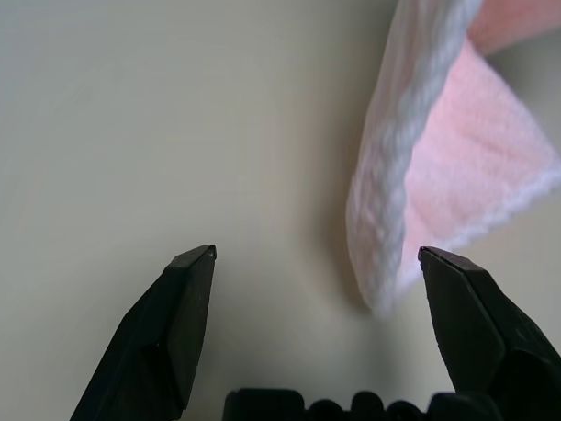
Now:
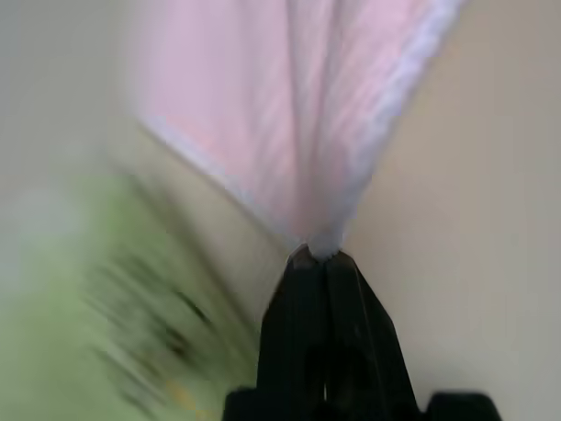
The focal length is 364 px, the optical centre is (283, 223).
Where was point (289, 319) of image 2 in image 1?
on the gripper
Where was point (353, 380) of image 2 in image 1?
on the gripper
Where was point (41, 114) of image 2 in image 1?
out of view
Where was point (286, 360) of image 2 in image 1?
on the gripper
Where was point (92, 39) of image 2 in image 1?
out of view
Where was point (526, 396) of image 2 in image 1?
out of view
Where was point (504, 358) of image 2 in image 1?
out of view
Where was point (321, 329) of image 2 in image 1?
on the gripper
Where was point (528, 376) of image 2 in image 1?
out of view
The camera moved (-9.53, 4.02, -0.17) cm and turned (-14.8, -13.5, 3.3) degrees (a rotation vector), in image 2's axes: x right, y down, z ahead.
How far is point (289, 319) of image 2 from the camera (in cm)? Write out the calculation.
Same point in image 1: it moves with the camera, so can't triangulate
Depth ≈ 8.4 cm
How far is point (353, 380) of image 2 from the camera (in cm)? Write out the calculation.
Same point in image 1: it moves with the camera, so can't triangulate
Depth ≈ 7.5 cm
